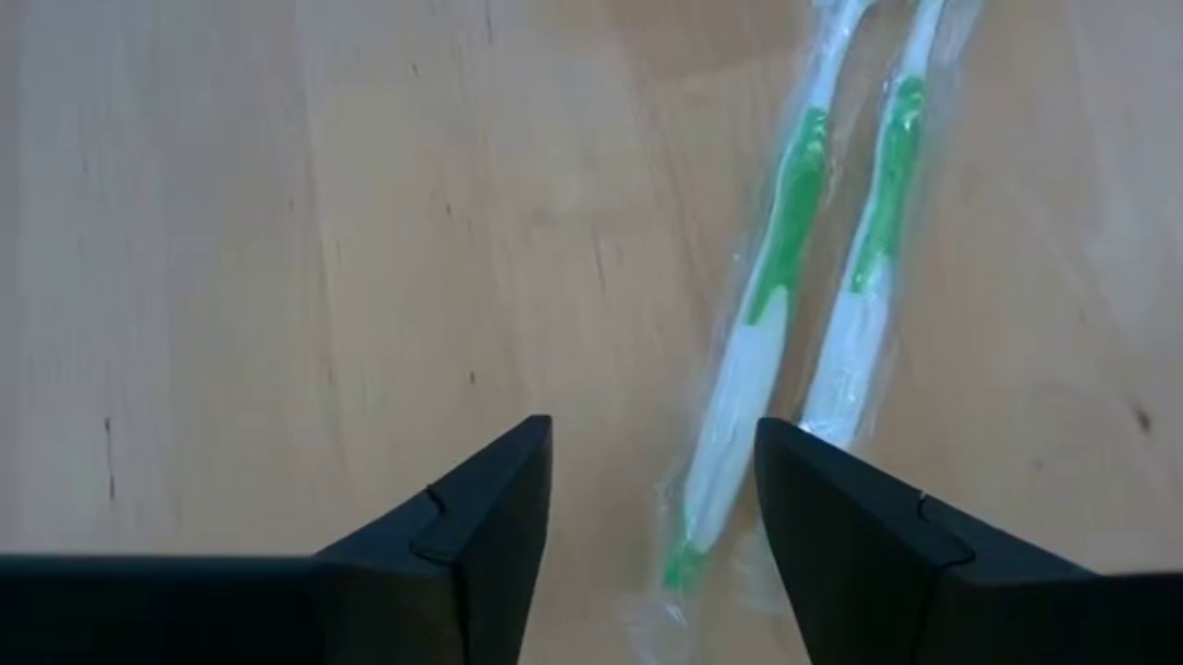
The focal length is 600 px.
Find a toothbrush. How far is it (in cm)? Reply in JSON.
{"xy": [745, 385], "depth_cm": 14.0}
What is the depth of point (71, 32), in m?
0.19
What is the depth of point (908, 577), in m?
0.06
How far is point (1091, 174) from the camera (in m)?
0.14
